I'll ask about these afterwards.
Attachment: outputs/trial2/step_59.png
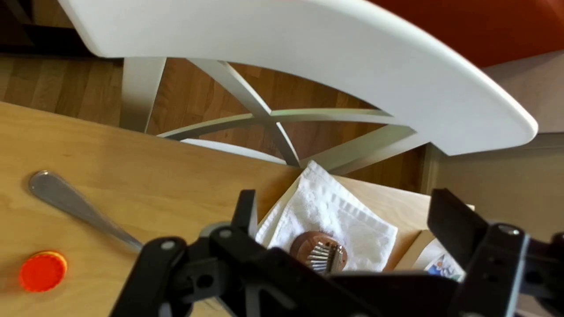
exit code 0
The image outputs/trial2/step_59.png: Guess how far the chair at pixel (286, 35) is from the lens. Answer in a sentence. The depth is 26.3 cm.
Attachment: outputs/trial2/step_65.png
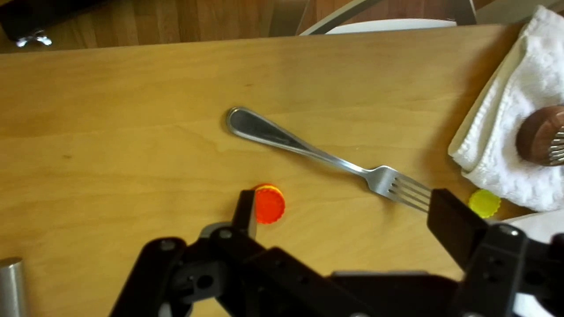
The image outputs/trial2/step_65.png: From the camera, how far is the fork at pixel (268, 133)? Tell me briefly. Around 27.4 cm.
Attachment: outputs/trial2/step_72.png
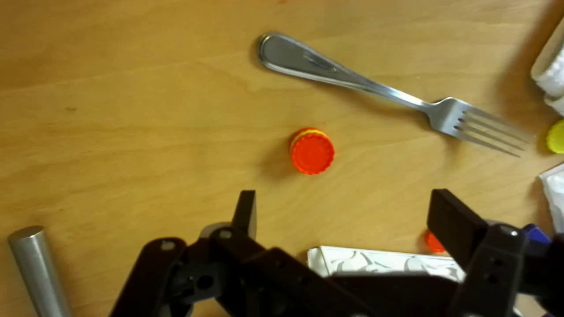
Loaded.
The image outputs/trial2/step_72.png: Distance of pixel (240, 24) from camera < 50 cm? yes
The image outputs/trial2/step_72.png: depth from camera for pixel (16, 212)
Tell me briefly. Close to 24.0 cm.
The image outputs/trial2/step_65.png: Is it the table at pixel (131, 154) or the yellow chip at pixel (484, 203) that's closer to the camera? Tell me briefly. Closer: the table
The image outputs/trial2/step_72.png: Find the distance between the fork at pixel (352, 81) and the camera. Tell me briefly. Maybe 22.7 cm.
